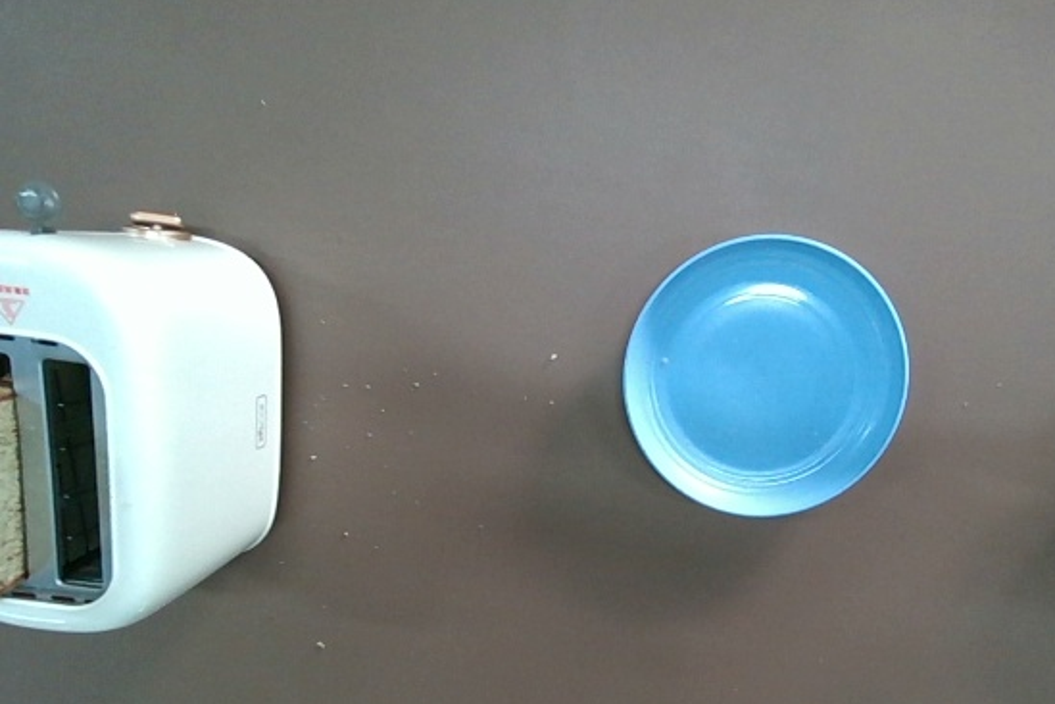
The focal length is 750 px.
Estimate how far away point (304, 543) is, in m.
0.58
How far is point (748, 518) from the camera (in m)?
0.57
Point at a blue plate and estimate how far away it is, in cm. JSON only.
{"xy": [765, 364], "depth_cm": 53.7}
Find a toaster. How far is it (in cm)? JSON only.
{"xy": [143, 326], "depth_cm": 38.6}
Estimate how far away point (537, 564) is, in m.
0.58
